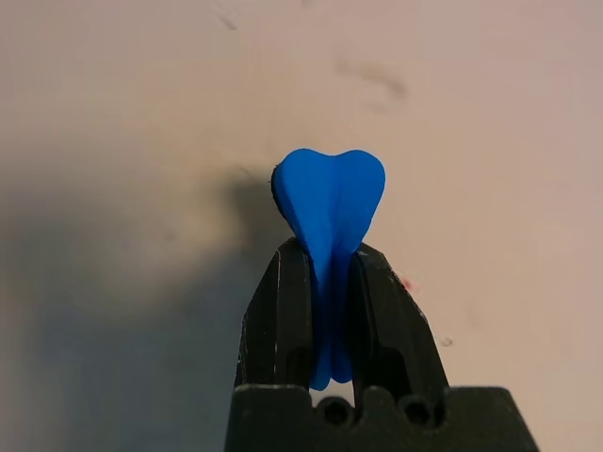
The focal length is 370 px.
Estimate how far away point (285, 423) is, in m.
0.058
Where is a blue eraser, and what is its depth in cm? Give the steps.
Pixel: (327, 195)
Edges: (321, 389), (329, 156)
Size in pixels = √((329 − 321)² + (389 − 156)²) = 233 px
Real size ≈ 6.9 cm
Depth = focal length × real size ÷ size in pixels = 370 × 6.9 ÷ 233 = 11.0 cm
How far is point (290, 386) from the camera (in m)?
0.064
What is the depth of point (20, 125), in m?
0.148
